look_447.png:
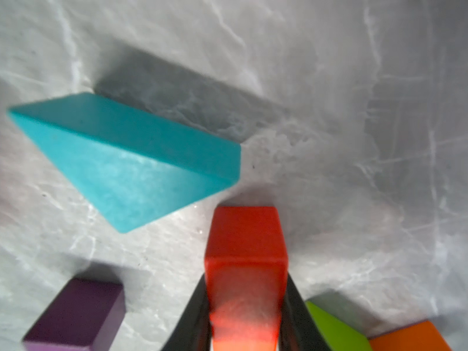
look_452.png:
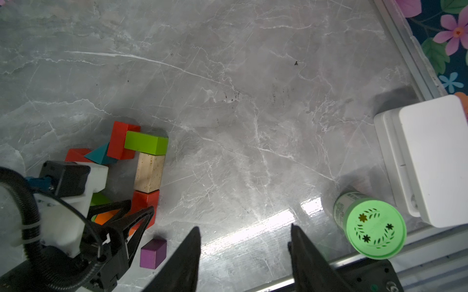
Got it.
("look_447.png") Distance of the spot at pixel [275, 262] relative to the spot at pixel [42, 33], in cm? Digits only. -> 10.6
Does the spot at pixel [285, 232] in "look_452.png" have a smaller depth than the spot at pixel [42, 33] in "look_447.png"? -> no
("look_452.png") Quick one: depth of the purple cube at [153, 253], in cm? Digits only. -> 27.3
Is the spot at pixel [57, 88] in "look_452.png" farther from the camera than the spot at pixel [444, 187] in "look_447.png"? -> yes
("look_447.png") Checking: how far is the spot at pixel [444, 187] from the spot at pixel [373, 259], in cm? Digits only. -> 4.7
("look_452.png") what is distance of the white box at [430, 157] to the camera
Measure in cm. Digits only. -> 20.1
